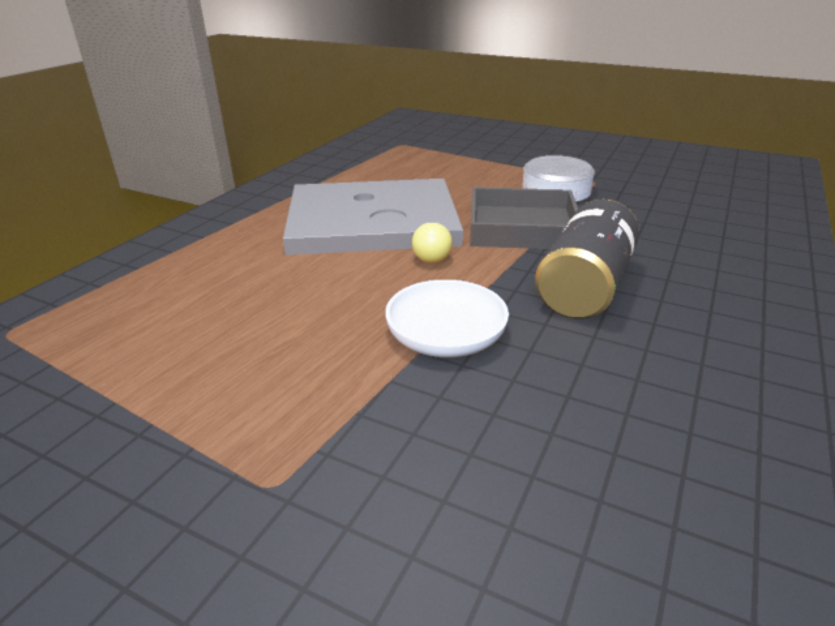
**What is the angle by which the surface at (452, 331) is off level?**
Roughly 0 degrees.

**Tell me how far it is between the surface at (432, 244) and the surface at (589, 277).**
Roughly 15.8 cm.

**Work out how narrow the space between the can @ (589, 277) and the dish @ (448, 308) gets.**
Roughly 3.5 cm.

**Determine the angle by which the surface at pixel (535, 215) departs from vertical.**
Roughly 90 degrees.

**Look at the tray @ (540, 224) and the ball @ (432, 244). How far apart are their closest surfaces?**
Roughly 3.1 cm.

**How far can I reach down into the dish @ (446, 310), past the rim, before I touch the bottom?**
Roughly 1.6 cm.

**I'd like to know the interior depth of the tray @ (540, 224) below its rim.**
Roughly 2.2 cm.

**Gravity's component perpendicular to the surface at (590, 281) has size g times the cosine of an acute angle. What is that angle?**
Roughly 90 degrees.

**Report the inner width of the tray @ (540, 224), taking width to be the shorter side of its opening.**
Roughly 9.5 cm.

